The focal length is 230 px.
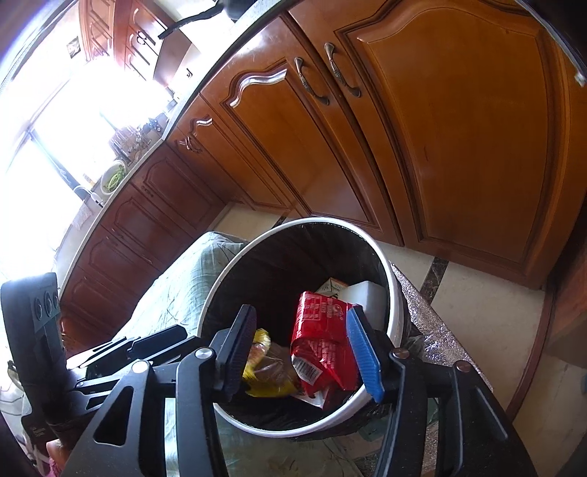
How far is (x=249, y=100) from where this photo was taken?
47.9 cm

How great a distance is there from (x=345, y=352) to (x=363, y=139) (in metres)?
0.411

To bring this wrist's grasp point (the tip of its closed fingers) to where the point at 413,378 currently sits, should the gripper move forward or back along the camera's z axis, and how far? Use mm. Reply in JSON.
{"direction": "back", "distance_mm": 68}

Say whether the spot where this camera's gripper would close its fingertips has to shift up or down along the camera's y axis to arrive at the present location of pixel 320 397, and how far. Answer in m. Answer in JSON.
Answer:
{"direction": "down", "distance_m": 0.084}

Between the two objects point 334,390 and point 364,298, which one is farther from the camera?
point 364,298

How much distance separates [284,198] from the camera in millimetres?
911

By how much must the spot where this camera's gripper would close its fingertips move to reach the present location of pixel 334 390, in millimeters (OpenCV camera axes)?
(28, 77, 28)

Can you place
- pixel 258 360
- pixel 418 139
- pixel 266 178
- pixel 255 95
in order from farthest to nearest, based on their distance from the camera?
pixel 266 178 → pixel 255 95 → pixel 418 139 → pixel 258 360

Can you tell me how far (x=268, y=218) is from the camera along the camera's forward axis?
49.39 inches

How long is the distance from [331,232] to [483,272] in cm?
57.7

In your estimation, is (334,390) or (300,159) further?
(300,159)

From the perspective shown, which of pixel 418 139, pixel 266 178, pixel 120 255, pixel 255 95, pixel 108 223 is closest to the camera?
pixel 418 139

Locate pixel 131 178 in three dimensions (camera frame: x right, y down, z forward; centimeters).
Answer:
(-109.8, -48.3, 114.1)

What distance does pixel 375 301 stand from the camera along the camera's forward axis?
0.669ft

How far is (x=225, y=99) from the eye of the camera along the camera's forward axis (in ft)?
1.710

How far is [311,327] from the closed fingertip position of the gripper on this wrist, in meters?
0.039

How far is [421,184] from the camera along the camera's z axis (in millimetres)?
409

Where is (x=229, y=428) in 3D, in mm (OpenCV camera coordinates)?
(-71, 185, 174)

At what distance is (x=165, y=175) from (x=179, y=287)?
130.0 centimetres

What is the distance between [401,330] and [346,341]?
4.2 cm

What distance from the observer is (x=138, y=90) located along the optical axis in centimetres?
126.3

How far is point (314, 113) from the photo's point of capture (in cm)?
41.8

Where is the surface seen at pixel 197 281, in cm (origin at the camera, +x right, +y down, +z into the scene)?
(-16.0, 4.8, 33.5)

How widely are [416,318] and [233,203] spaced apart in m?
1.379

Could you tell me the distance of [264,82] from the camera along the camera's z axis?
0.394 m

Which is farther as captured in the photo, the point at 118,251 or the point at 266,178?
the point at 118,251

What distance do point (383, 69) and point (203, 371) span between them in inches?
15.85
